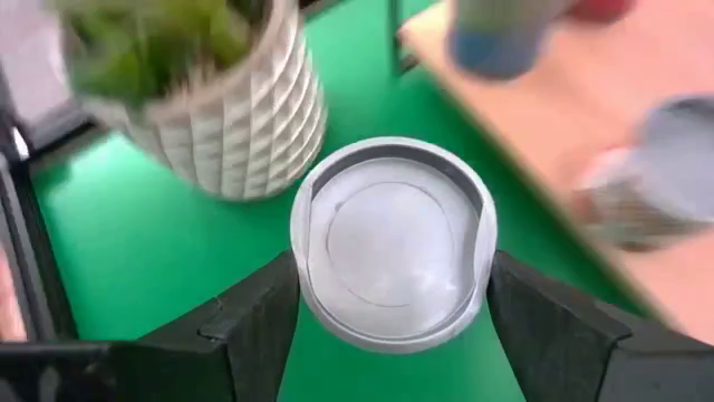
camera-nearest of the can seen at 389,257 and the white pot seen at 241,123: the can
